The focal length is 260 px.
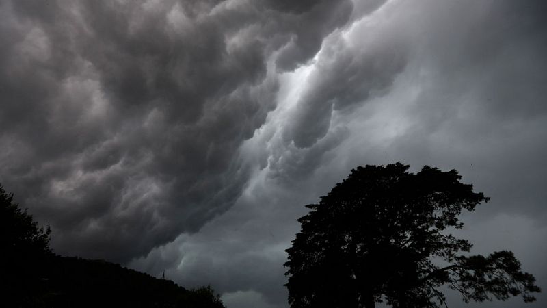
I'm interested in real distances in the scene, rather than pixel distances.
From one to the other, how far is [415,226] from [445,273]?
346cm

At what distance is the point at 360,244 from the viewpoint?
74.4 feet

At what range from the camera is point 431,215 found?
20078 mm

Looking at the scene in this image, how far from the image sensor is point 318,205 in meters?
28.4

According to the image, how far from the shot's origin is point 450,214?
64.4 ft

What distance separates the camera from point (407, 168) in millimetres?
23234

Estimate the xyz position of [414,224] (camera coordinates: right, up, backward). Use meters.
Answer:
(10.87, -5.45, -20.14)

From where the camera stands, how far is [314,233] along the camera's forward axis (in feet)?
92.1

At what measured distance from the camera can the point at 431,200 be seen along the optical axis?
20234mm

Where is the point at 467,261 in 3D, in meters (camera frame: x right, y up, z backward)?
(13.28, -7.38, -17.92)

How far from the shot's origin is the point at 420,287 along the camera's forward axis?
61.2 ft

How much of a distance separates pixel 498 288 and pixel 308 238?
16.0 m

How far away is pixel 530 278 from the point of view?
15852 mm

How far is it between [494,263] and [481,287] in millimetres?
1807

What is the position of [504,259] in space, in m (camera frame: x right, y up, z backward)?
(14.83, -6.77, -16.77)
